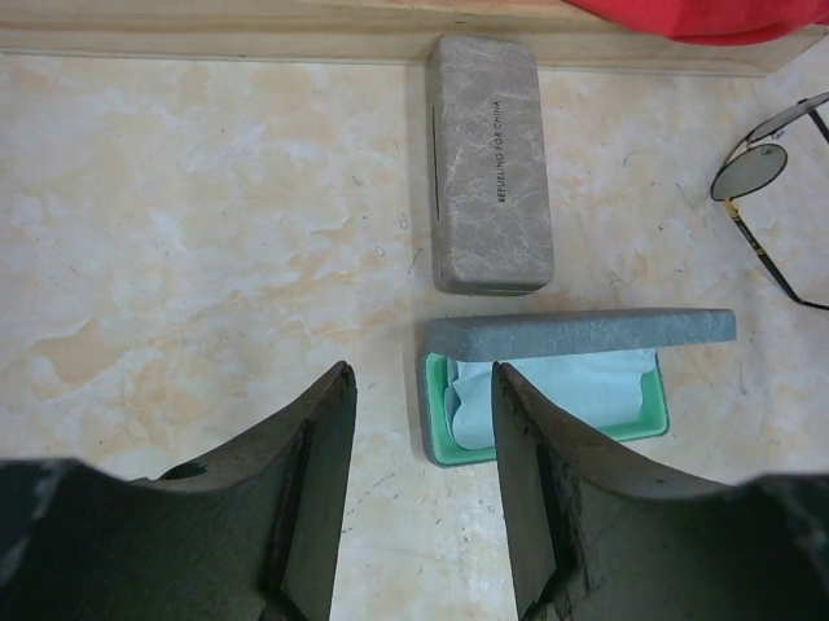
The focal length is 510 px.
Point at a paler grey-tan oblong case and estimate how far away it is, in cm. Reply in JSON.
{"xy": [490, 197], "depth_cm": 29.6}
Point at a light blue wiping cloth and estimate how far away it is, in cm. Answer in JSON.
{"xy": [597, 387], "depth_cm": 32.5}
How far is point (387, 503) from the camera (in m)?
0.279
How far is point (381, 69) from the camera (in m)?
0.332
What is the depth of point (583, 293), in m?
0.343
